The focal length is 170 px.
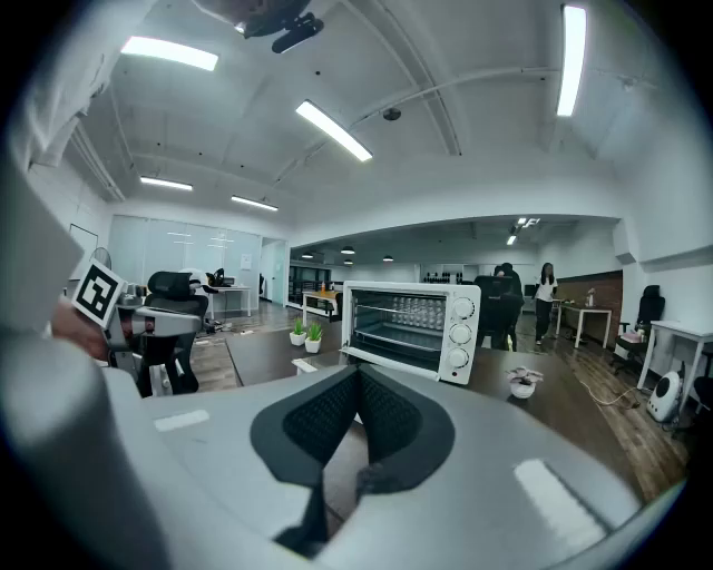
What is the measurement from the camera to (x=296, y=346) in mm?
617

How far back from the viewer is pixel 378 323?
0.709 meters

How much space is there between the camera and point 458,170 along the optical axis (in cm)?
215.1

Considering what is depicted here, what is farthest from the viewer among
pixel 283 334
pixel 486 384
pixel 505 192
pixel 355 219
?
pixel 355 219

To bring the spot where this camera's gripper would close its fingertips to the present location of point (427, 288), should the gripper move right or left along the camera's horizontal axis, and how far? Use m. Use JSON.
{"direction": "right", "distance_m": 0.184}

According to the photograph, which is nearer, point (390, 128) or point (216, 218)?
point (390, 128)

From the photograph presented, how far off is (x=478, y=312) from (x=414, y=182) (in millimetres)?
3011

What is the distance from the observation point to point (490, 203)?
193.5 centimetres

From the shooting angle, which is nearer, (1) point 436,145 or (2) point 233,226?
(1) point 436,145

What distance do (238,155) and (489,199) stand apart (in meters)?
4.619

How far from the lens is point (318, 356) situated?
0.474 m

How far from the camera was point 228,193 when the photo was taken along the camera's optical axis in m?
3.760

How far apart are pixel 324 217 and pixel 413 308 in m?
4.026

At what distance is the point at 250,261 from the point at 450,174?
5447mm

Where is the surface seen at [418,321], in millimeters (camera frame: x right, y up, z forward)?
(247, -163, 665)

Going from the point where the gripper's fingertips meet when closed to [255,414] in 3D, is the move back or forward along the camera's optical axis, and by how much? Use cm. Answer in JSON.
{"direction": "back", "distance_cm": 5.8}

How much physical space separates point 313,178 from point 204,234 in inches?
132.47

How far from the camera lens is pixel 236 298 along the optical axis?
13.226 feet

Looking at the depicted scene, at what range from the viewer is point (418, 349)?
1.551 ft

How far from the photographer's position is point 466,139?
5.873 feet

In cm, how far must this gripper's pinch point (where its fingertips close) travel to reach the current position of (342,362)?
42.3

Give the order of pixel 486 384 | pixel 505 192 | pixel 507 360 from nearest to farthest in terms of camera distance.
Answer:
pixel 486 384 → pixel 507 360 → pixel 505 192

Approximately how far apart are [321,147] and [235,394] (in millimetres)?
3483

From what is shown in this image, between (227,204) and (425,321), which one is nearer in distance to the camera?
(425,321)

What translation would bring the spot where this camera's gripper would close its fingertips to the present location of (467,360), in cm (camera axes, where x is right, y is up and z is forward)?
(26.9, -13.6, 23.6)

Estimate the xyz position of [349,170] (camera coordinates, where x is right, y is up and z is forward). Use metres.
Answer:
(-0.198, 2.340, 3.151)

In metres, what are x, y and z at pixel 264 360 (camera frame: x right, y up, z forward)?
(-0.303, -0.252, 0.471)
